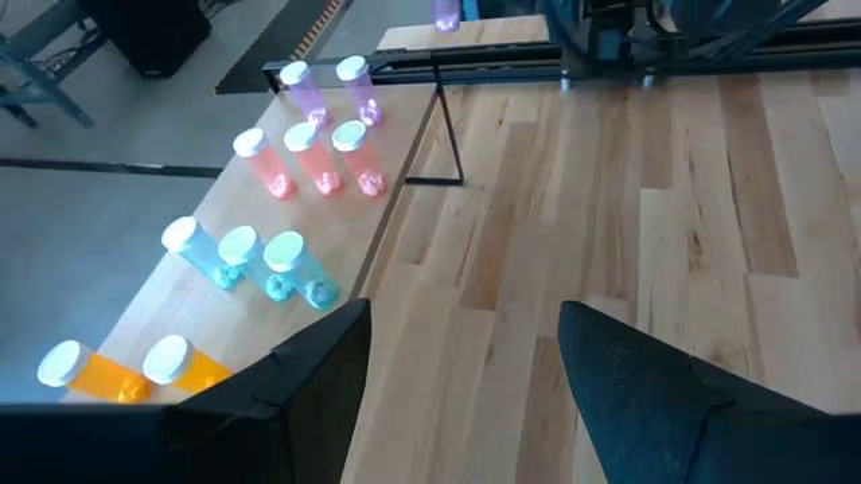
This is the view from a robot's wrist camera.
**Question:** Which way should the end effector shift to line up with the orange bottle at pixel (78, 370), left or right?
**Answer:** left

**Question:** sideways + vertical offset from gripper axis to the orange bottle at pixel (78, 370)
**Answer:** 223 millimetres to the left; 103 millimetres down

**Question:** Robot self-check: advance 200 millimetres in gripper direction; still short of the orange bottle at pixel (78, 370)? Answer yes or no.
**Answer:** no

